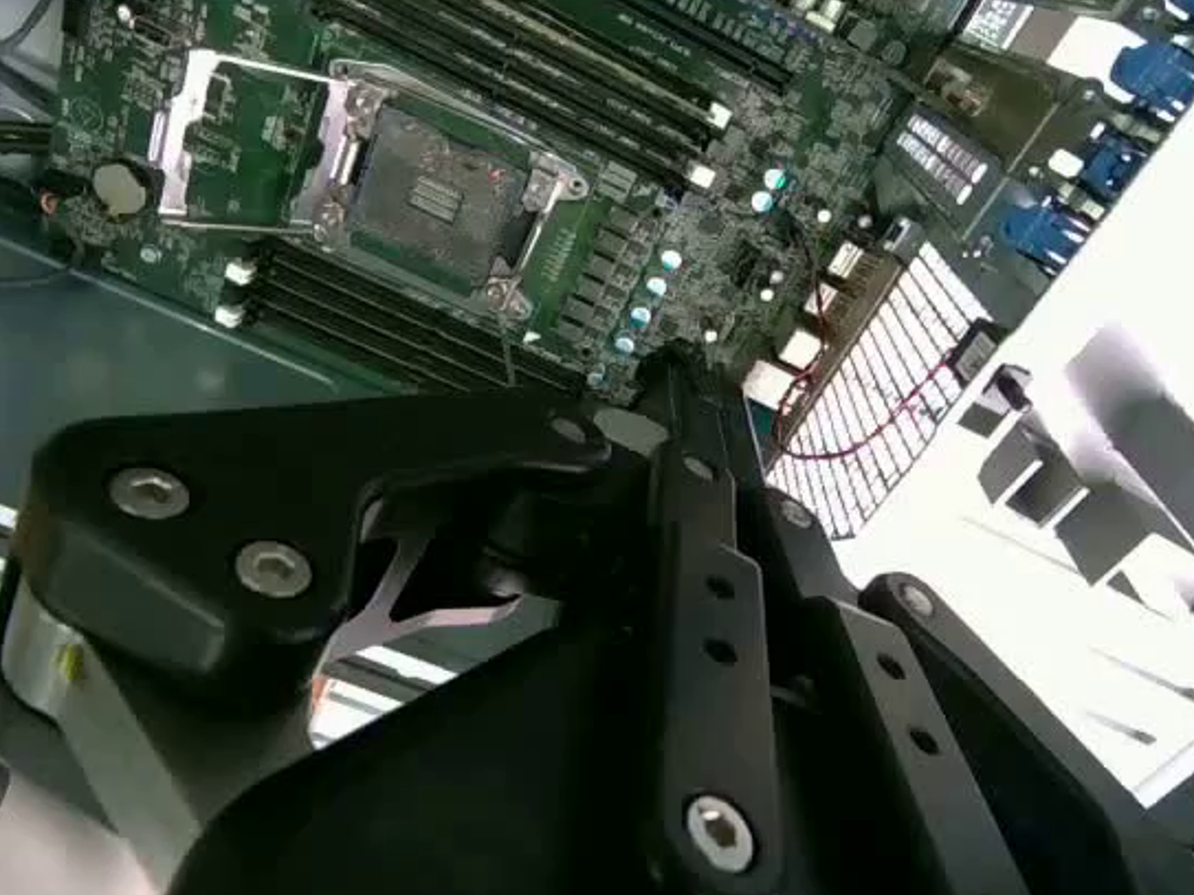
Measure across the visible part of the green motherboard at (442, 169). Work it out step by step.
True size ≈ 31.8 cm
Opposite edges: (53, 169), (869, 169)
Apparent size = 869 - 53 = 816 px
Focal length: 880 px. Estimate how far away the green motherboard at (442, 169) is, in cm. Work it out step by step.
Depth = focal length × true size / apparent size = 880 × 31.8 / 816 = 34.3 cm
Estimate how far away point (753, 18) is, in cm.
30.2
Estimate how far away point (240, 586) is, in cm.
7.1
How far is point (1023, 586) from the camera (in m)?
0.46
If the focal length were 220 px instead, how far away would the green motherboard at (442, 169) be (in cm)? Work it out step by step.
Depth = focal length × true size / apparent size = 220 × 31.8 / 816 = 8.6 cm
